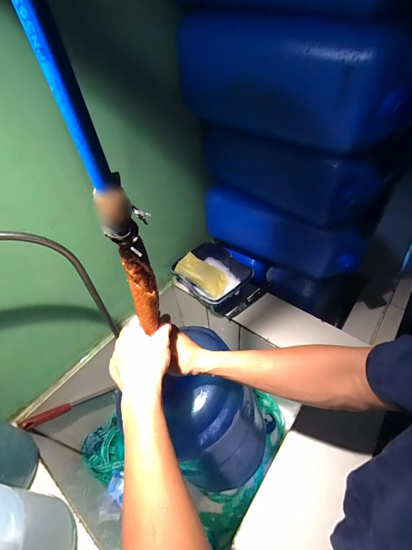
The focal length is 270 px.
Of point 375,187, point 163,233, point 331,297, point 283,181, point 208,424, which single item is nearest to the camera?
point 208,424

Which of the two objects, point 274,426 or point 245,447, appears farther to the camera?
point 274,426

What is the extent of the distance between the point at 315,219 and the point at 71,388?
71.4 centimetres

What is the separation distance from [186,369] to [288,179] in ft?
1.402

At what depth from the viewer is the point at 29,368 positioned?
0.595 meters

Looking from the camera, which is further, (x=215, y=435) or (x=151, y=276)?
(x=215, y=435)

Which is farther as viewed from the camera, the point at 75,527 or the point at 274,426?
the point at 274,426

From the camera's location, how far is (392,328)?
85.0 cm

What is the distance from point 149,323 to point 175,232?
0.489m

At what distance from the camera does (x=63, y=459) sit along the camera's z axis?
724 mm

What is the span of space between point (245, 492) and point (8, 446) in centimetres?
61.5

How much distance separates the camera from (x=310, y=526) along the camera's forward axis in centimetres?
44.7

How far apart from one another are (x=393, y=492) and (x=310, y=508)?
10.24 inches

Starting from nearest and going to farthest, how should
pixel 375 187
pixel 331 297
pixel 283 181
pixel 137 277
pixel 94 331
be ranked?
pixel 137 277 < pixel 375 187 < pixel 283 181 < pixel 94 331 < pixel 331 297

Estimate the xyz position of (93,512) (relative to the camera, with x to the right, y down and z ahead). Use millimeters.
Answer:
(-284, 603, 690)

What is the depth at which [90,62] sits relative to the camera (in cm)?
47.4

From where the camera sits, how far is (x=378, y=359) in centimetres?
31.2

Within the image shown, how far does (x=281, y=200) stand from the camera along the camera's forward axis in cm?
60.9

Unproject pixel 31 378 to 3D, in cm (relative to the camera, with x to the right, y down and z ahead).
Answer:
(-38.8, 23.0, 60.6)

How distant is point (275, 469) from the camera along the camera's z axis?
1.645 feet

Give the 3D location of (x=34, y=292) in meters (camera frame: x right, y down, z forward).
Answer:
(-0.321, 0.032, 0.507)

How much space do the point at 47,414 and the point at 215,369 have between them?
471 millimetres

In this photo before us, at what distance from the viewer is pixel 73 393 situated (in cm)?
68.0
